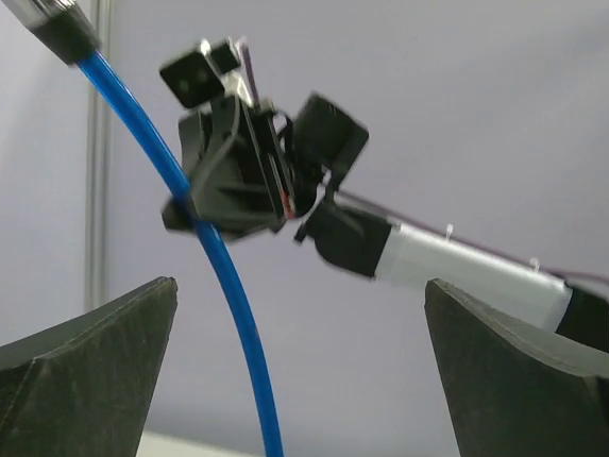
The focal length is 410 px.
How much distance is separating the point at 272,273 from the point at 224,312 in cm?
14.0

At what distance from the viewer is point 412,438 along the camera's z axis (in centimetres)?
77.5

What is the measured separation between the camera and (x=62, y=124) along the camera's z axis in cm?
73.3

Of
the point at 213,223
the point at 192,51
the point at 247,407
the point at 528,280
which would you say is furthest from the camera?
the point at 247,407

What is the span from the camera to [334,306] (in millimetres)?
770

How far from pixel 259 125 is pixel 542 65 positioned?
53.9cm

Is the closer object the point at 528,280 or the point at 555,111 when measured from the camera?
the point at 528,280

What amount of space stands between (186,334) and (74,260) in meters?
0.26

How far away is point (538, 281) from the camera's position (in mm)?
370

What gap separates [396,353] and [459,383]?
682 mm

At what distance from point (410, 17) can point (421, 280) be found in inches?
19.06

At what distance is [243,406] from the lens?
831mm

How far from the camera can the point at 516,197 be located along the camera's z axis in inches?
25.95

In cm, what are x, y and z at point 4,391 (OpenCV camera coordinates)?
(-4.8, 2.6, 6.5)

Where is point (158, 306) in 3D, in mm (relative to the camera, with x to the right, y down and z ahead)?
(-47, 25, 133)

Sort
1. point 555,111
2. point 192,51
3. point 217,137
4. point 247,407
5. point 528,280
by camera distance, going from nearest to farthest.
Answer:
1. point 217,137
2. point 192,51
3. point 528,280
4. point 555,111
5. point 247,407

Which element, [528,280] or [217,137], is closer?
[217,137]

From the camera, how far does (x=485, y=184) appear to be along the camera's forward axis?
666 mm

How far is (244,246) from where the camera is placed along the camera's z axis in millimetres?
785

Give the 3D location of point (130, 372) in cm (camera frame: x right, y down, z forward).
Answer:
(-4.7, 3.9, 11.1)

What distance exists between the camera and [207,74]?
1.046 feet

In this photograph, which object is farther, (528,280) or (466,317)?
(528,280)

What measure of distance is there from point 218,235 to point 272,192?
0.06 metres
